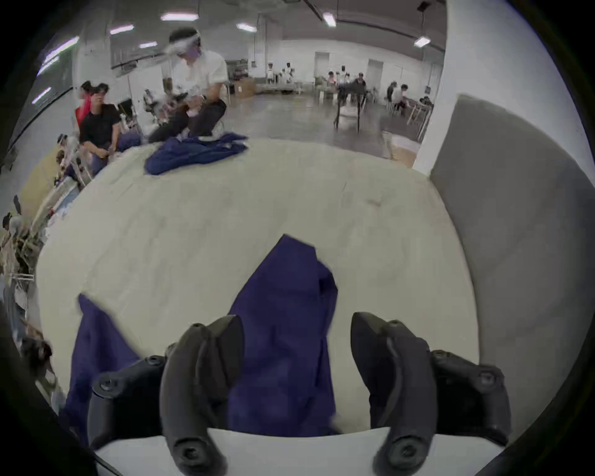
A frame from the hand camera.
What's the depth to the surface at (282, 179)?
approx. 45.6 centimetres
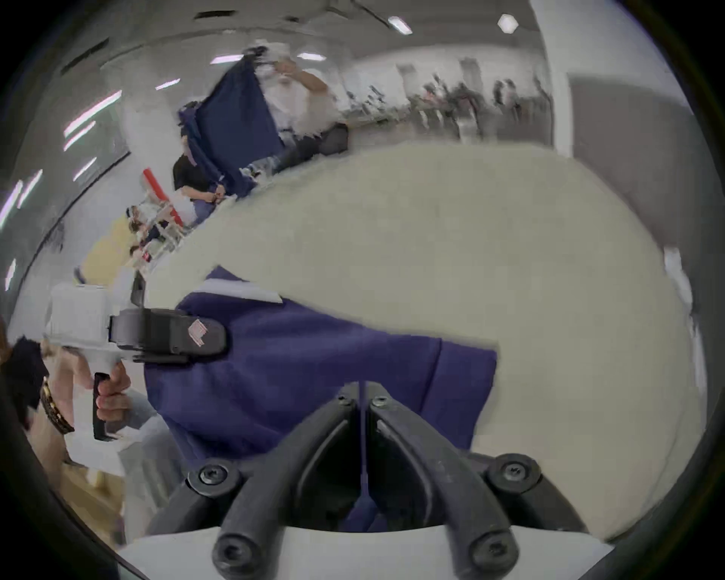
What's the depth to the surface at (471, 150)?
approx. 62.5 centimetres
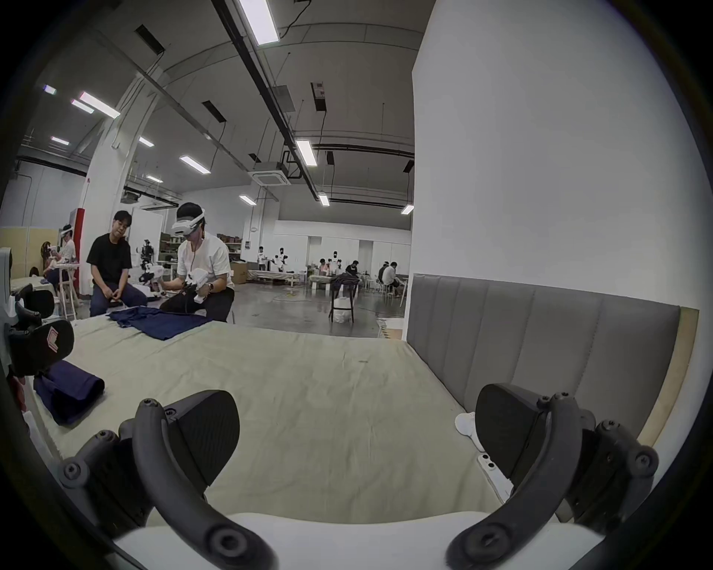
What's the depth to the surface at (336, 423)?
approx. 44.7 centimetres
